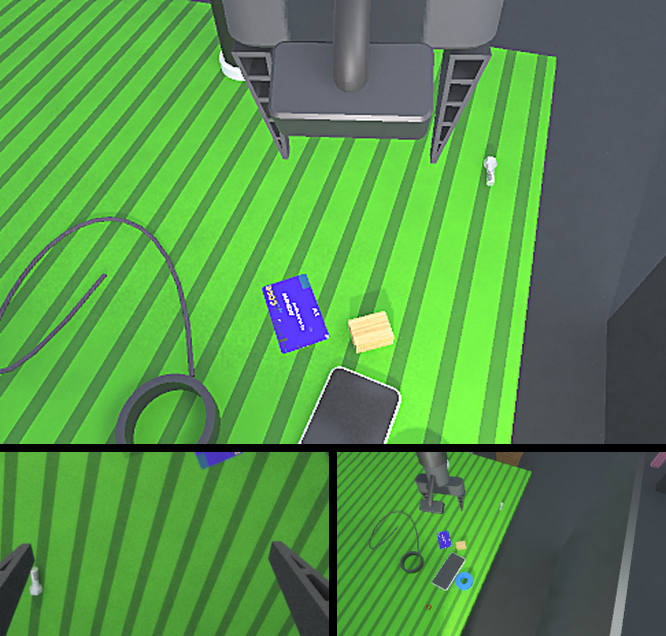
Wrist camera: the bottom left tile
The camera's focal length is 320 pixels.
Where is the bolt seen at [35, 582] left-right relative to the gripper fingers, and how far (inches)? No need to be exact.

That's 6 inches to the left.

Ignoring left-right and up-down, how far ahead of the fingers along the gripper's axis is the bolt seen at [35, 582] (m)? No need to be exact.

About 0.23 meters, forward only.

